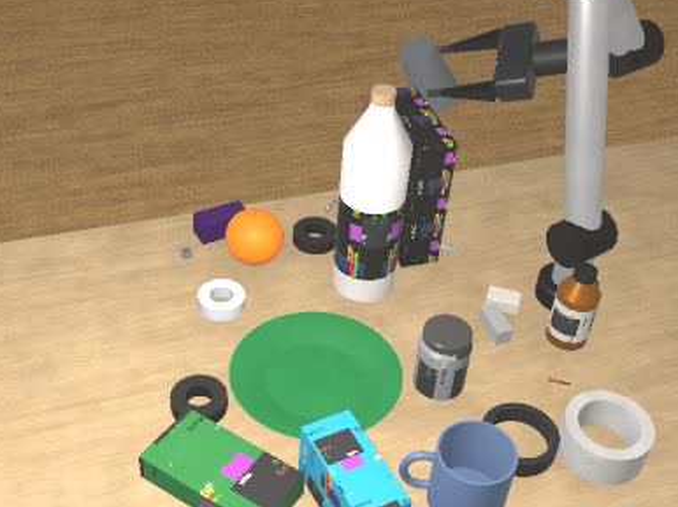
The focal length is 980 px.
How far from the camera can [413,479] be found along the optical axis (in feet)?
3.592

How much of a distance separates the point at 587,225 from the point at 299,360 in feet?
1.371

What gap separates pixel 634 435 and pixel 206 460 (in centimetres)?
51.3

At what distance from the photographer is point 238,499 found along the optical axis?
104.9cm

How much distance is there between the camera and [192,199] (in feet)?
8.342

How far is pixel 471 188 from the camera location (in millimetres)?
1580

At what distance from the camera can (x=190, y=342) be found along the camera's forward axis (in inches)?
50.18

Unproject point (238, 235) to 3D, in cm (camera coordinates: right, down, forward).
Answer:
(-14.0, -2.4, 135.4)

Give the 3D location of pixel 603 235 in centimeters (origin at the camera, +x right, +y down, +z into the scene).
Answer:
(35.2, -2.3, 129.7)

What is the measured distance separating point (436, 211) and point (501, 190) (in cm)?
25.4

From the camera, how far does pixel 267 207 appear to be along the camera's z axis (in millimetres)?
1505

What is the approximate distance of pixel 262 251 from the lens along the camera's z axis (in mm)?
1356

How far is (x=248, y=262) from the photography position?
1.371m

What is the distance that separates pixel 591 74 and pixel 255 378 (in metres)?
0.557

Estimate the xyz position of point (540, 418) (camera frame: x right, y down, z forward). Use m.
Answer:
(0.245, 0.202, 1.185)

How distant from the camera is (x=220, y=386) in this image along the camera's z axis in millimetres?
1195
